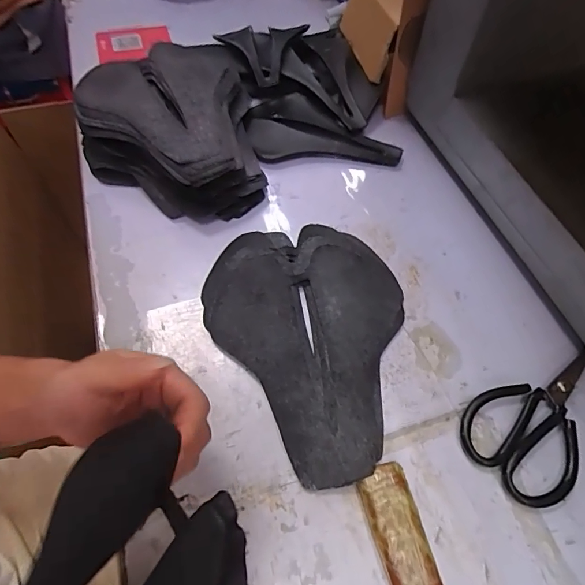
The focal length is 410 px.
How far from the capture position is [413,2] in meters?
0.51

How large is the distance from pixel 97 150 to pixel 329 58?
39.1 cm

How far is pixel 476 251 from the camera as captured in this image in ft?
1.62

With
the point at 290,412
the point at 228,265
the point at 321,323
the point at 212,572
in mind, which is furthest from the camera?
the point at 228,265

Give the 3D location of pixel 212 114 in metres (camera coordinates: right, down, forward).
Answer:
(-0.101, -0.224, 0.519)

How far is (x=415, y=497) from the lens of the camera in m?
0.35

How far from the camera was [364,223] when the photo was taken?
0.52m

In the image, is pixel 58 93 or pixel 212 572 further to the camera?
pixel 58 93

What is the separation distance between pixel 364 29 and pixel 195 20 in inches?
13.44

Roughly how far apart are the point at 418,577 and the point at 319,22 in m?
0.87

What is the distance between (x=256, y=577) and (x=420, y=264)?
35.5 centimetres

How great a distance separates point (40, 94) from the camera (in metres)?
1.17

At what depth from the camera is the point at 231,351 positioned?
0.41 meters

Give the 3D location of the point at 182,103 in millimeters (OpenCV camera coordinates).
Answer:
(-139, -241, 524)

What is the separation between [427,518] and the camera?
0.34m

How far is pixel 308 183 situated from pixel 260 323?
220mm

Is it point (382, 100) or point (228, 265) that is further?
point (382, 100)

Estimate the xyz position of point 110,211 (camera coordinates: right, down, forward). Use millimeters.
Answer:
(-226, -101, 514)

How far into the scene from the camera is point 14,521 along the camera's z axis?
16.56 inches

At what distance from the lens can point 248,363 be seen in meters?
0.41

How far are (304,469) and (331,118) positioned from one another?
0.47 meters

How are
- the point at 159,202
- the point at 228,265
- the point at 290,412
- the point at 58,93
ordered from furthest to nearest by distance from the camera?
the point at 58,93 > the point at 159,202 > the point at 228,265 > the point at 290,412

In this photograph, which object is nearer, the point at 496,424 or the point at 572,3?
the point at 496,424
